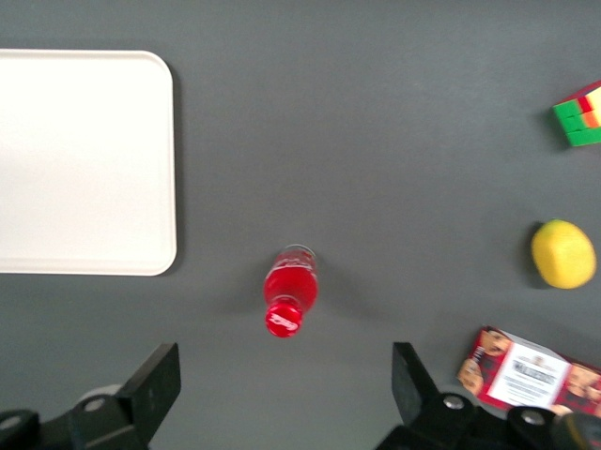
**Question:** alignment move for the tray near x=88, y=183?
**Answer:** left: 10.0in, up: 2.7in

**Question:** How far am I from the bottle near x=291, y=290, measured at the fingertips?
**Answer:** 6.1in

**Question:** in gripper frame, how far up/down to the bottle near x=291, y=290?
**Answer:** down: 0.9in

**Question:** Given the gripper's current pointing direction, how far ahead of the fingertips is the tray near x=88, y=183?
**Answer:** 11.4in

